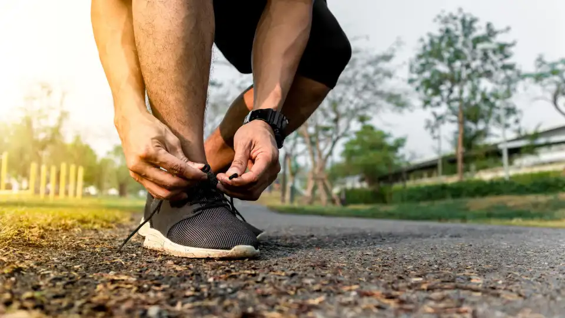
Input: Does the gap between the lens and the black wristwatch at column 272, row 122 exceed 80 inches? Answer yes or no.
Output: no
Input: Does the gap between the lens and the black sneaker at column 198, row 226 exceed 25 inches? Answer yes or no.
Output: yes
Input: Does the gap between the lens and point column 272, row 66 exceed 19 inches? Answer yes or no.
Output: yes
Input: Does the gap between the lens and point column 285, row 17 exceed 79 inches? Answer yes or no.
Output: no
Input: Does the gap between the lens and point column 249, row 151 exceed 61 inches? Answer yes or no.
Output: no
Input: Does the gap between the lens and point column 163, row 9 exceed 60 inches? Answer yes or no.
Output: no
